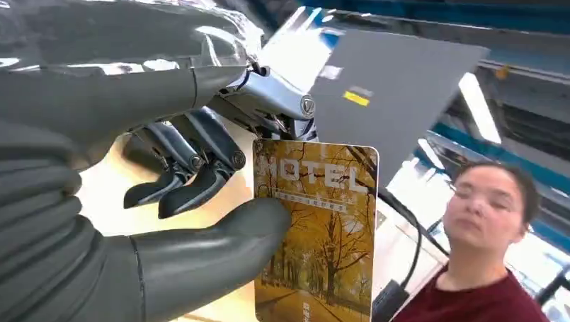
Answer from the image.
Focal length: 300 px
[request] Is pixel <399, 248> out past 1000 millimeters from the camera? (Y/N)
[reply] N
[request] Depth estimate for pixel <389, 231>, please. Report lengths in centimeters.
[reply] 39.2 centimeters
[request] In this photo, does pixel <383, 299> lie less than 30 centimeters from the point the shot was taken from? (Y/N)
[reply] N
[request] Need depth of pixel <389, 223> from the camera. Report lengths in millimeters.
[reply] 390 millimeters
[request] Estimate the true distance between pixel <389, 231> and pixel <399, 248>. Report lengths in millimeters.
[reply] 35 millimeters
